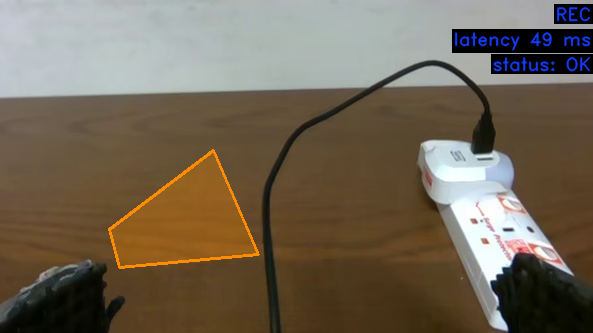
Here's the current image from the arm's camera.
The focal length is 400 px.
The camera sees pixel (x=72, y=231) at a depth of 14.4 inches.
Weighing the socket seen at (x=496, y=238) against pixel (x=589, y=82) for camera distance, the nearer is the socket seen at (x=496, y=238).
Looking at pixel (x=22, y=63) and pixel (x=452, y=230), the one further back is pixel (x=22, y=63).
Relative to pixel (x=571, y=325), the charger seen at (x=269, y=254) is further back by 10.1 inches.
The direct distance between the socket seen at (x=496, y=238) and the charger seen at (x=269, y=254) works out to 6.9 inches.
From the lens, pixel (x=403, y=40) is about 22.3 inches away.
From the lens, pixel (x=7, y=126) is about 22.0 inches away.
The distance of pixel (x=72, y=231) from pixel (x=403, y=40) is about 18.7 inches.
